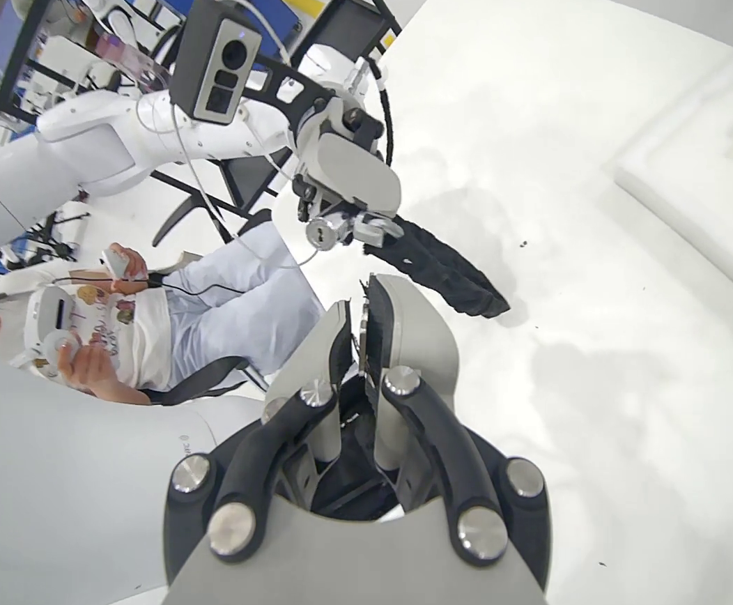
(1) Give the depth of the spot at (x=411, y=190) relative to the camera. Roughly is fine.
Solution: It's roughly 53 centimetres from the lens.
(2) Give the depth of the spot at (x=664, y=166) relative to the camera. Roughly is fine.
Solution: It's roughly 31 centimetres from the lens.
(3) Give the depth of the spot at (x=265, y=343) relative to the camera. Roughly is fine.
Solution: It's roughly 77 centimetres from the lens.
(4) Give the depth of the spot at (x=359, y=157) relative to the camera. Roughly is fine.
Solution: It's roughly 20 centimetres from the lens.
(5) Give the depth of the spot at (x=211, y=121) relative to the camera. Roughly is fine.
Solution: It's roughly 22 centimetres from the lens.
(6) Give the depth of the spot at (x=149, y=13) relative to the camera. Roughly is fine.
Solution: It's roughly 272 centimetres from the lens.
